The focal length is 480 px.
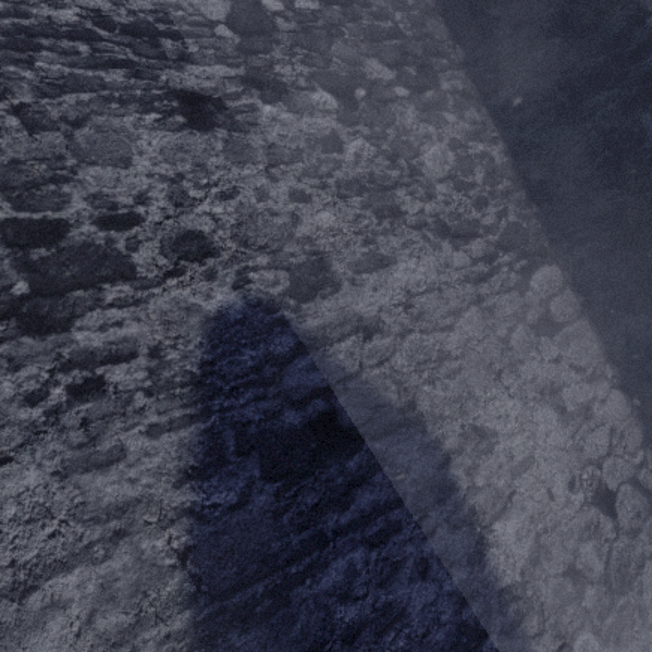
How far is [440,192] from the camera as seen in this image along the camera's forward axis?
2.82 metres

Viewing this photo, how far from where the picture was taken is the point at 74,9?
2.09m

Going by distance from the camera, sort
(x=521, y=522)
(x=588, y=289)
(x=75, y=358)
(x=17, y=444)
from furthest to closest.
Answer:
(x=588, y=289), (x=521, y=522), (x=75, y=358), (x=17, y=444)

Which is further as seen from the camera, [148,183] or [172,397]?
[148,183]

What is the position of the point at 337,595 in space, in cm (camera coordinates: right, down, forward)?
(5, 105, 190)

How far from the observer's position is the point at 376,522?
2057 millimetres

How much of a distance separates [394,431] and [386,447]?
9 centimetres

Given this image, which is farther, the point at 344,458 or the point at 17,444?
the point at 344,458

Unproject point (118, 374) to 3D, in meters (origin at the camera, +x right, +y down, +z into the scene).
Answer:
(-0.75, 0.17, 1.77)

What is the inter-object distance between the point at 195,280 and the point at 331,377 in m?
0.72

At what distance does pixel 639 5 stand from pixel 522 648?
3.28 metres

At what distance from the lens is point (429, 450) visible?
228cm

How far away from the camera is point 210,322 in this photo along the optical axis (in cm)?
198

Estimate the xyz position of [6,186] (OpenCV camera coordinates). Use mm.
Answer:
(-1161, -513, 1780)

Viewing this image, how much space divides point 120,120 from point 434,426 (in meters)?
1.98

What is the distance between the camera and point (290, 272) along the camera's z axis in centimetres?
221

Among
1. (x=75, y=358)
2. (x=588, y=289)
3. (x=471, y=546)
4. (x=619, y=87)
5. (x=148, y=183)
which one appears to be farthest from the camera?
(x=588, y=289)

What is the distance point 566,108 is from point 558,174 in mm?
400

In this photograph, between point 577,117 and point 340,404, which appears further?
point 577,117

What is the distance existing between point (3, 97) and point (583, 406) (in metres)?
3.27

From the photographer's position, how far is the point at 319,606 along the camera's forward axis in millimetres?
1862

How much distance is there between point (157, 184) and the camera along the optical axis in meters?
2.04

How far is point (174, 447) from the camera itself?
179 centimetres
